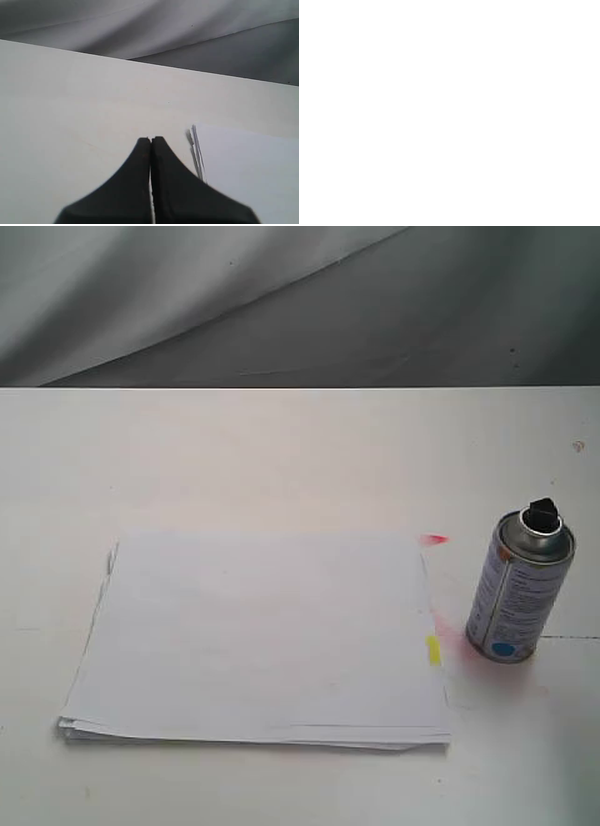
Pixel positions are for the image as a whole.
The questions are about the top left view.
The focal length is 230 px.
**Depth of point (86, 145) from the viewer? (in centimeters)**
Close to 37 cm.

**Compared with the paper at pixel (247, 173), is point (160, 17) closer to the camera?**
No.

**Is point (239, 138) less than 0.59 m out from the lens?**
Yes.

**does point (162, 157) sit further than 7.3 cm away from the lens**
Yes.

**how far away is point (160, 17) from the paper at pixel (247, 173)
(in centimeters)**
Looks like 63 cm.

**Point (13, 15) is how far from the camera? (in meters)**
Roughly 0.77 m.

